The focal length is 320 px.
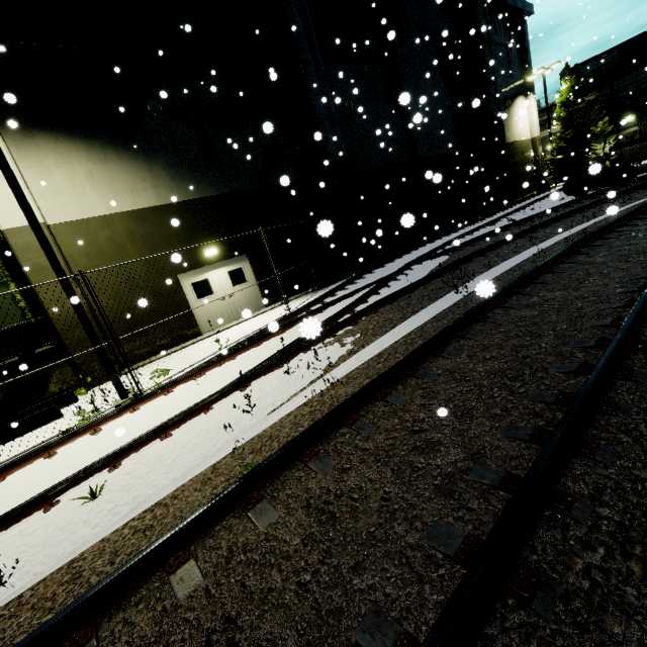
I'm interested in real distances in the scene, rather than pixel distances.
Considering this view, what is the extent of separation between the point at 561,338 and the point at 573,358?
0.62 m

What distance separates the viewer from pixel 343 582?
7.14ft

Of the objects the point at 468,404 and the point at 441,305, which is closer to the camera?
the point at 468,404

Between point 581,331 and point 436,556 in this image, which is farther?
point 581,331

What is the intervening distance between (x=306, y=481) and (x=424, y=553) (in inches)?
51.2

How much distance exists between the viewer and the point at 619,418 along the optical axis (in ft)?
9.02

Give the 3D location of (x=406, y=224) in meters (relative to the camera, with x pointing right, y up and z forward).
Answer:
(0.93, 1.10, 3.61)

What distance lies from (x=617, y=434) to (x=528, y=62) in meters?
40.2

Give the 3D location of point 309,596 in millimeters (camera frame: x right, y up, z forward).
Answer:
(-91, -1821, 2154)

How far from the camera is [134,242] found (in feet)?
37.0

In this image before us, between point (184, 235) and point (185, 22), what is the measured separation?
7.92 meters

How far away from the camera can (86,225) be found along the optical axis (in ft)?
34.2

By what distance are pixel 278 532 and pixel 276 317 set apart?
9637 mm

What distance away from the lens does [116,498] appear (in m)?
3.89

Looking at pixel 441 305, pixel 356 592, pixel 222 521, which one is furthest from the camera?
pixel 441 305

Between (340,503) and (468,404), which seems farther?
(468,404)

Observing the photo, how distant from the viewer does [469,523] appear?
7.52 ft

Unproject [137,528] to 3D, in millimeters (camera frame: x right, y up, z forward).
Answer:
(-1940, -2141, 3383)

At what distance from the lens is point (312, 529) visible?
265cm

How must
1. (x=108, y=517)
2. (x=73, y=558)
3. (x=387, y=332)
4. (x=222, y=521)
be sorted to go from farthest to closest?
(x=387, y=332)
(x=108, y=517)
(x=73, y=558)
(x=222, y=521)

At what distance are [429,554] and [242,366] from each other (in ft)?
18.4

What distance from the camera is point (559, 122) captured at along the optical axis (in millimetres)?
29578

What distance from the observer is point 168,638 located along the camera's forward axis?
2.18 m
